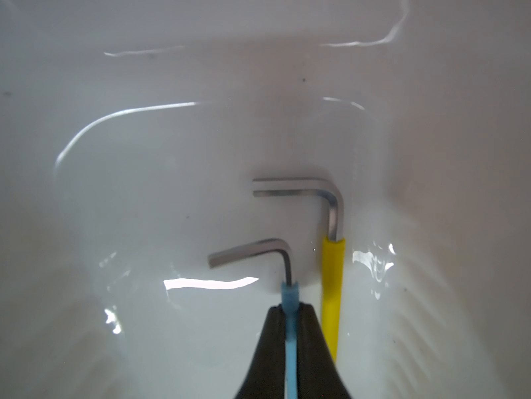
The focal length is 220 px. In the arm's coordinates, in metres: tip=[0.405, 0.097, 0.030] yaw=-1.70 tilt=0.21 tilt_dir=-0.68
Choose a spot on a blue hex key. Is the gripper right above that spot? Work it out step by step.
Blue hex key: at (290, 291)
Where the gripper would land: (288, 325)
Offset right in the image ≈ 0.001 m
Offset up in the image ≈ 0.017 m
Image right, in the arm's axes = (cos(yaw), sin(yaw)) = (cos(-1.70), sin(-1.70)) = (-0.129, -0.992)
Image up, in the arm's axes = (-sin(yaw), cos(yaw)) = (0.992, -0.129)
Move = offset right · image right + offset up · image up = 0.001 · (-0.129, -0.992) + 0.017 · (0.992, -0.129) = (0.017, -0.003) m
Target = tip + move = (0.405, 0.097) + (0.017, -0.003) = (0.422, 0.094) m
Length of the move = √(0.017² + (-0.003)²) = 0.017 m
Lined up (within 0.02 m)? 0.017 < 0.02, so yes
